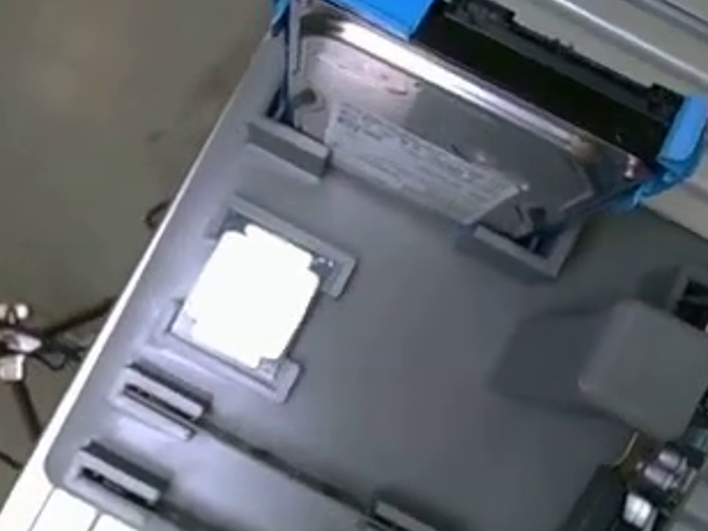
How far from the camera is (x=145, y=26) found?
1.238 m

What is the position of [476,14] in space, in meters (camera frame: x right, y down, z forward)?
(0.029, -0.061, 0.229)

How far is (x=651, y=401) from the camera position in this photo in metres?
0.231

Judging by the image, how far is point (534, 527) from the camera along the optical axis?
1.186 feet

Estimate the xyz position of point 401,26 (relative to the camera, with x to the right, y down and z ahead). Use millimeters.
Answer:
(11, -56, 219)

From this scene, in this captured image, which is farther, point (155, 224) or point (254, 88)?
point (155, 224)

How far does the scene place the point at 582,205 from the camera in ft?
0.878

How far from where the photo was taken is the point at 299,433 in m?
0.360

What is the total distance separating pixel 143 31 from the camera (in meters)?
1.237

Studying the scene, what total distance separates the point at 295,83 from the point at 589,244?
0.498ft

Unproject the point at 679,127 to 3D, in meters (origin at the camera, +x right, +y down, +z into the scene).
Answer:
(0.074, -0.031, 0.218)

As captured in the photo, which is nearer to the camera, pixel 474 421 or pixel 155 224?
pixel 474 421

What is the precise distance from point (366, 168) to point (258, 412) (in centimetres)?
10.5

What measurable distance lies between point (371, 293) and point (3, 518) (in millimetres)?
179

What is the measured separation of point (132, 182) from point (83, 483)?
0.924m

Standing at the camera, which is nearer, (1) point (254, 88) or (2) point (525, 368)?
(2) point (525, 368)

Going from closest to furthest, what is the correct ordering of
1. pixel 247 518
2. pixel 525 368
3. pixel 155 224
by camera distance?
1. pixel 525 368
2. pixel 247 518
3. pixel 155 224

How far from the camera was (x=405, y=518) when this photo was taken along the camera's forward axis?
0.343 m

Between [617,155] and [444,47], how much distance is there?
4.9 centimetres

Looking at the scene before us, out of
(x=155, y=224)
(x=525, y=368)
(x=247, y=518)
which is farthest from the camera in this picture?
(x=155, y=224)

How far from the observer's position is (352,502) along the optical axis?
35.4 centimetres

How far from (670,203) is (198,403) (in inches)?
8.20

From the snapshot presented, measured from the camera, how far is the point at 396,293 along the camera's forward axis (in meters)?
0.368
